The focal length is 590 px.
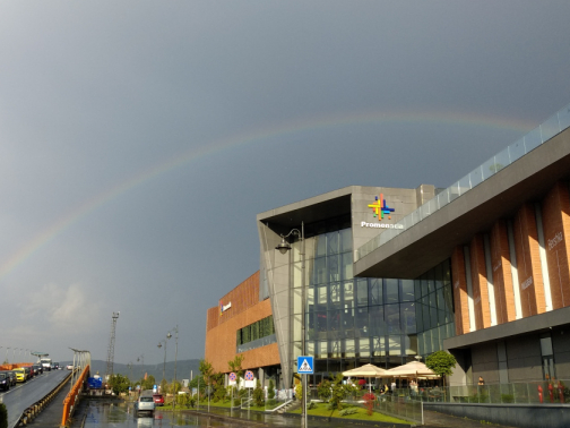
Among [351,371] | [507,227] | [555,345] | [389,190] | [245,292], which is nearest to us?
[555,345]

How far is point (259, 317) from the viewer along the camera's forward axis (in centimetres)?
7098

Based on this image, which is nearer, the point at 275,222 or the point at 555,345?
the point at 555,345

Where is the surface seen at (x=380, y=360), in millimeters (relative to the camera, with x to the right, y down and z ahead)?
(8400, 12853, 53786)

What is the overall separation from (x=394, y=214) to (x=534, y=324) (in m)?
25.3

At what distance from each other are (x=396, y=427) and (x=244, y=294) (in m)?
49.3

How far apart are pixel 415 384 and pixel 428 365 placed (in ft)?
16.6

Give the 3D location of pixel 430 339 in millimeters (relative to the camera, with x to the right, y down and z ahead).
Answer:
(11794, 10100, 49595)

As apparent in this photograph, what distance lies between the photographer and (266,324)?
69.0m

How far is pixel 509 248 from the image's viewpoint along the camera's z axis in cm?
3651

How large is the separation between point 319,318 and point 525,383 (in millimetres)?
30787

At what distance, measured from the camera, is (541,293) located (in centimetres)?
3237

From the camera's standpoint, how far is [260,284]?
231ft

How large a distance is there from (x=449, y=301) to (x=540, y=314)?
15.3 meters

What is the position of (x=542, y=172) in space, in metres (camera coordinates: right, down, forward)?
(12.32, -2.01, 28.82)

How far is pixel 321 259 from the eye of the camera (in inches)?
2378

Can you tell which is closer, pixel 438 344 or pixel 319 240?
pixel 438 344

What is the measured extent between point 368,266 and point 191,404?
37.0 meters

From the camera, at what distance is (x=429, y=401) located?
38.1 metres

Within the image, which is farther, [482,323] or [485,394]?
[482,323]

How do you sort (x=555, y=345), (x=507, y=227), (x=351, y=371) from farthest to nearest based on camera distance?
(x=351, y=371) → (x=507, y=227) → (x=555, y=345)

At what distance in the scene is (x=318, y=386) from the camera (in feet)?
159

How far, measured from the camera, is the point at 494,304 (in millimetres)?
38382
